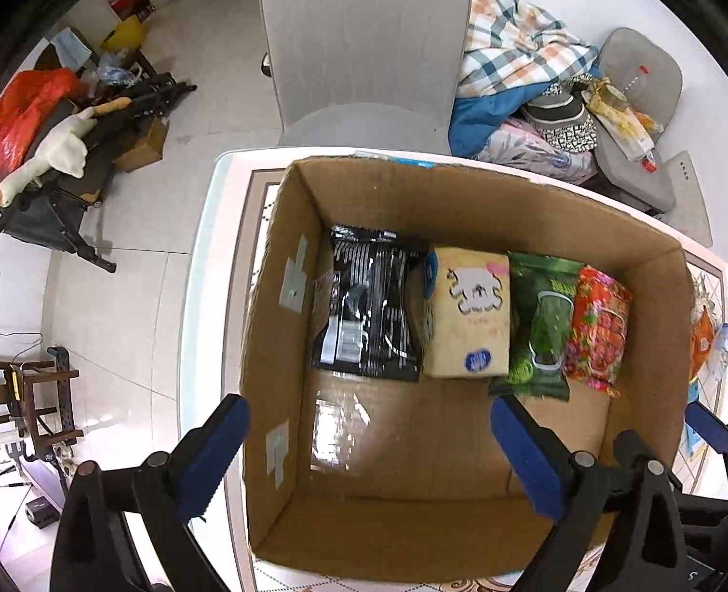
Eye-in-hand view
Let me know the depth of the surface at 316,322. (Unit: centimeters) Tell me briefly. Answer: Relative to the camera, the surface at 316,322 sits at a depth of 24.3 cm.
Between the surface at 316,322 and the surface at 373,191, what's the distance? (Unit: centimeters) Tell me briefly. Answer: Measured point to point, the surface at 316,322 and the surface at 373,191 are 11.6 cm apart.
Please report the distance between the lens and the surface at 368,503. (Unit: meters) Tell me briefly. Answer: The depth of the surface at 368,503 is 0.210 m.
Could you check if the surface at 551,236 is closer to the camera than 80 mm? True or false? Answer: false
